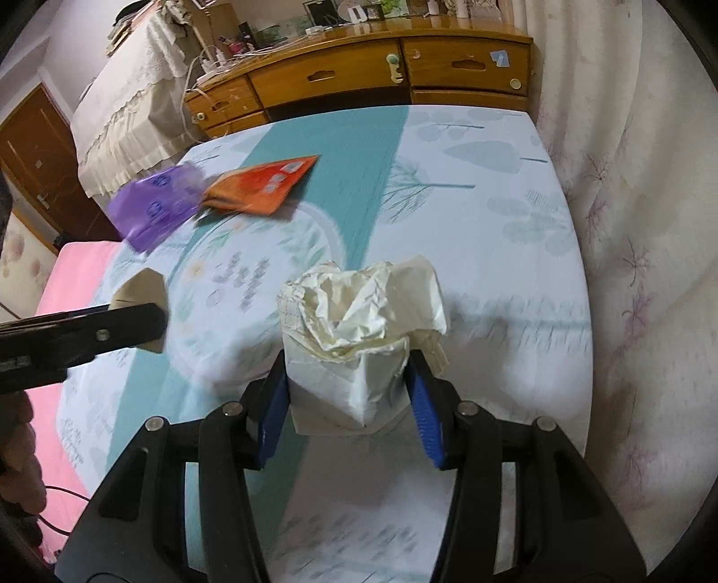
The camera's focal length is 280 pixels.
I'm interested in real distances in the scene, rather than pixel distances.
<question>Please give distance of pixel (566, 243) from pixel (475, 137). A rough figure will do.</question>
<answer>~0.17 metres</answer>
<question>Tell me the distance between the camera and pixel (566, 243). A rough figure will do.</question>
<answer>That's 0.17 metres.</answer>
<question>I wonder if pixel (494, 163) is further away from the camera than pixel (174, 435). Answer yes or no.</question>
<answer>Yes</answer>
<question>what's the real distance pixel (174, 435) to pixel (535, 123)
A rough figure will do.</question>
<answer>It's about 0.83 metres.</answer>
